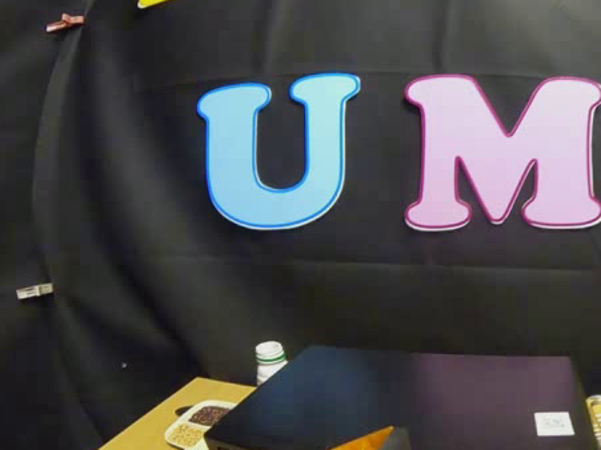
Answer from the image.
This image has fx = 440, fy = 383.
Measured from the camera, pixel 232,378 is 91.4 cm away.
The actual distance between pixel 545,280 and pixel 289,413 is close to 56.3 cm.
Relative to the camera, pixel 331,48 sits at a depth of 79.4 cm.
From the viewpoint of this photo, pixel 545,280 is 68.8 cm away.
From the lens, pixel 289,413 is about 37.4 cm away.
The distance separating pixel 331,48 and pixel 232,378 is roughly 78.7 cm.
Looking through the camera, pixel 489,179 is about 71.1 cm away.
